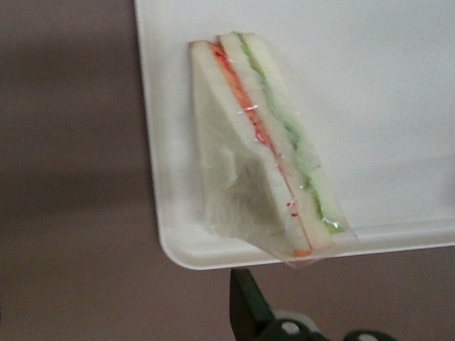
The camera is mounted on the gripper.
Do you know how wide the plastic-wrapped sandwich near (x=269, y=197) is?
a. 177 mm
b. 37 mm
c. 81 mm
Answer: c
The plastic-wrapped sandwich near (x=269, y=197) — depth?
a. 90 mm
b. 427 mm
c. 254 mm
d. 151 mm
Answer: c
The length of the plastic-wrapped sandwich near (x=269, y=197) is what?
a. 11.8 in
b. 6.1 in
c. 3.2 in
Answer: b
